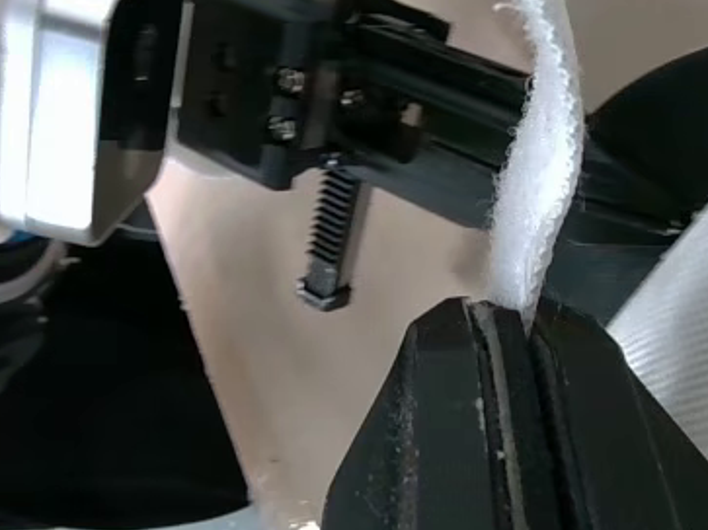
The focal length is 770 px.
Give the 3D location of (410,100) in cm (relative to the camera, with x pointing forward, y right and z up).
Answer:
(15.4, 1.2, 3.3)

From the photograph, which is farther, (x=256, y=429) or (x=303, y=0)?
(x=256, y=429)

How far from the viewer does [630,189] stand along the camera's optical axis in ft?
0.484

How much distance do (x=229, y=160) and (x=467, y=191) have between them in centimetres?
4.9

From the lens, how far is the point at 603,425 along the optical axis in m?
0.064

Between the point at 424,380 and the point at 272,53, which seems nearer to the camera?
the point at 424,380

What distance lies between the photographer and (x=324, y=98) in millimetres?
155

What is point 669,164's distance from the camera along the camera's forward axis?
14.5 cm

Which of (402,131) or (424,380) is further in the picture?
(402,131)

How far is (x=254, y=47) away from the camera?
0.149 metres

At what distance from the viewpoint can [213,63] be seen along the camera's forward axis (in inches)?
6.08

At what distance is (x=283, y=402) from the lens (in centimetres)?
28.9

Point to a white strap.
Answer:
[539, 106]

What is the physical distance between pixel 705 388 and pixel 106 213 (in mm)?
96

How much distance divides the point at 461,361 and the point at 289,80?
92 mm

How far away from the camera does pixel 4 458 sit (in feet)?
2.214

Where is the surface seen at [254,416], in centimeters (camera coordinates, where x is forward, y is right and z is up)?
(30.5, -3.8, -5.9)
